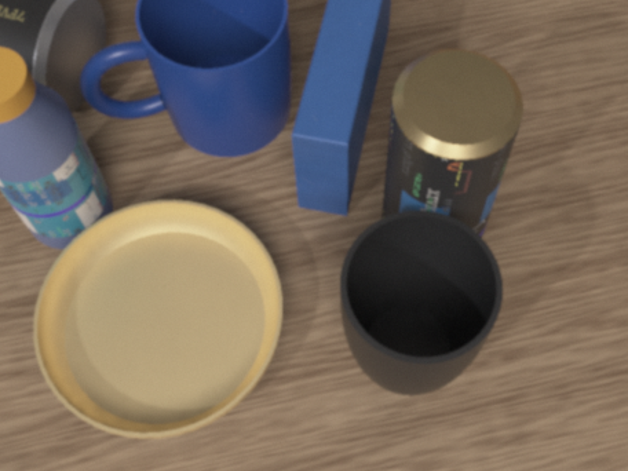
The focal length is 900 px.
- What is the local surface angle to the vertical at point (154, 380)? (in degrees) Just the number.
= 90
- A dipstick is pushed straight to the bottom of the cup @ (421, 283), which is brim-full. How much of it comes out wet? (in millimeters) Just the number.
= 87
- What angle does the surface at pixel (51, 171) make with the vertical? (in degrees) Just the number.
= 0
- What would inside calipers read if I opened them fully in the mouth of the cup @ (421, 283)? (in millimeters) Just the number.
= 62
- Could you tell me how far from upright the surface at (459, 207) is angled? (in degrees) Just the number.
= 0
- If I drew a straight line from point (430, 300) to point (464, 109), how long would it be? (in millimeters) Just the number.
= 127
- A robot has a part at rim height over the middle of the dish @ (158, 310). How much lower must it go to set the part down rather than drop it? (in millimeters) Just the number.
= 18
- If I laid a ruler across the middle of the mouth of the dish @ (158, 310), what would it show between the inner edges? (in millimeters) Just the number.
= 115
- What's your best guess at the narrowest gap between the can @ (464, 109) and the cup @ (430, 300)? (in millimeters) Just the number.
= 4
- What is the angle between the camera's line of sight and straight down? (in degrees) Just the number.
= 24
